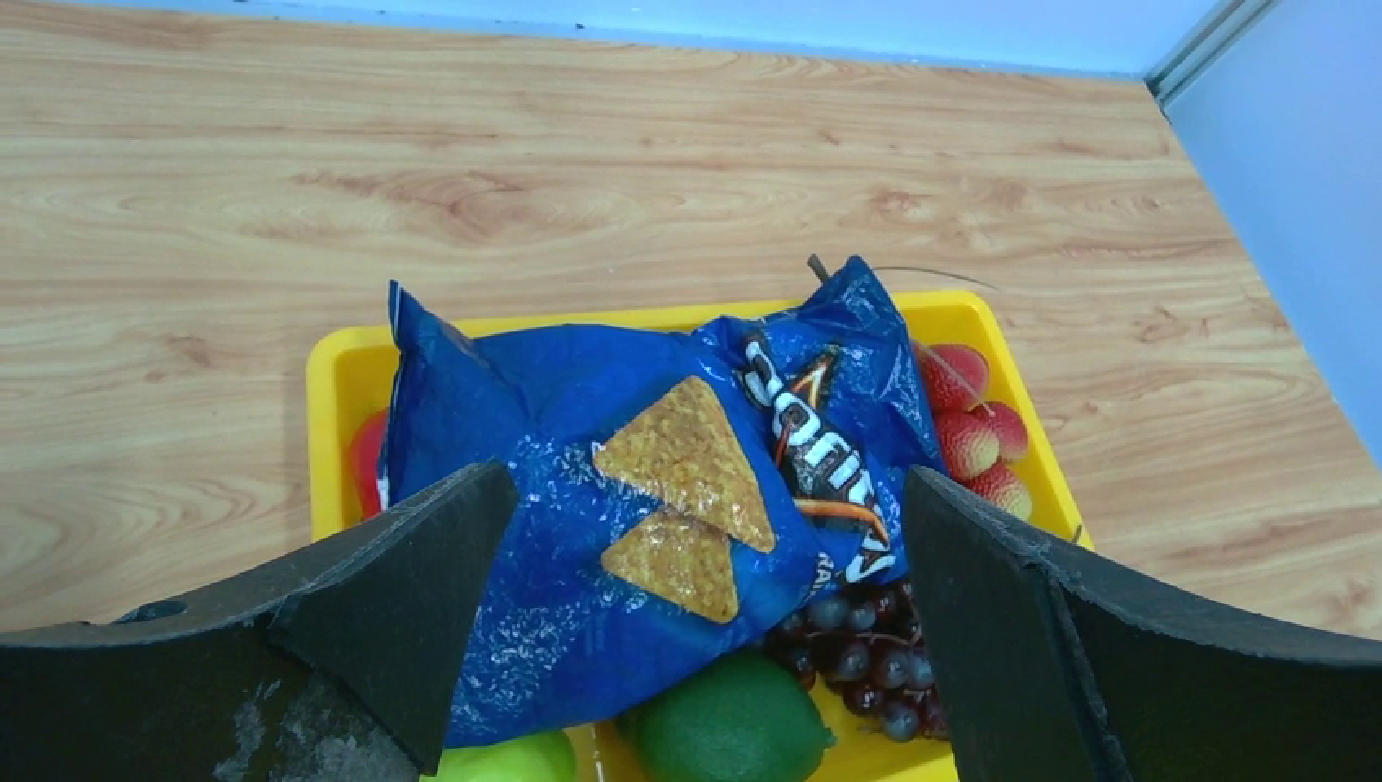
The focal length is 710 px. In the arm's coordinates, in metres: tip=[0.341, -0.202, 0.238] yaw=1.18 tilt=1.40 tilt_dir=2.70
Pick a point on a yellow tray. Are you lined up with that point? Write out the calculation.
Yellow tray: at (334, 383)
Going straight down, the gripper lands at: (612, 599)
Offset right in the picture ≈ -0.120 m
Offset up in the picture ≈ 0.092 m
Picture right, in the arm's axes = (cos(yaw), sin(yaw)) = (cos(1.18), sin(1.18)) = (0.381, 0.925)
Picture up, in the arm's axes = (-sin(yaw), cos(yaw)) = (-0.925, 0.381)
Move = offset right × picture right + offset up × picture up = -0.120 × (0.381, 0.925) + 0.092 × (-0.925, 0.381) = (-0.131, -0.076) m
New position = tip + move = (0.341, -0.202) + (-0.131, -0.076) = (0.210, -0.278) m
Length of the move = √((-0.131)² + (-0.076)²) = 0.151 m
Lined up (within 0.02 m)? 0.151 ≥ 0.02, so no
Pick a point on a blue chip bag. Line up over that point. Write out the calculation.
Blue chip bag: at (652, 473)
Going straight down, the gripper lands at: (612, 599)
Offset right in the picture ≈ 0.010 m
Offset up in the picture ≈ 0.043 m
Picture right, in the arm's axes = (cos(yaw), sin(yaw)) = (cos(1.18), sin(1.18)) = (0.381, 0.925)
Picture up, in the arm's axes = (-sin(yaw), cos(yaw)) = (-0.925, 0.381)
Move = offset right × picture right + offset up × picture up = 0.010 × (0.381, 0.925) + 0.043 × (-0.925, 0.381) = (-0.036, 0.026) m
New position = tip + move = (0.341, -0.202) + (-0.036, 0.026) = (0.305, -0.176) m
Length of the move = √((-0.036)² + 0.026²) = 0.044 m
Lined up to begin with (within 0.02 m)? 0.044 ≥ 0.02, so no
